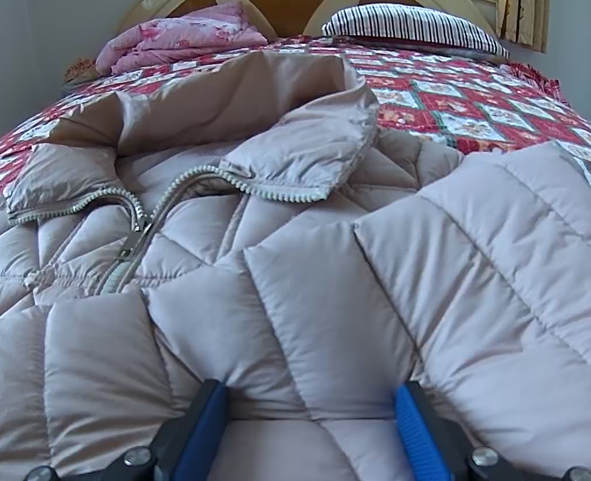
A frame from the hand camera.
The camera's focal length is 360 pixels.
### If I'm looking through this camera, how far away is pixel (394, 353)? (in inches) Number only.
4.4

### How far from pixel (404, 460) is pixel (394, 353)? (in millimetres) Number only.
38

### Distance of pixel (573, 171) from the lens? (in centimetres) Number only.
13.5

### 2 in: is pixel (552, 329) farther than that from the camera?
Yes

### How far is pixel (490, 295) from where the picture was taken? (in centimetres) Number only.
11.5

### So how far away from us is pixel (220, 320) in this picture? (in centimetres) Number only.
11.6

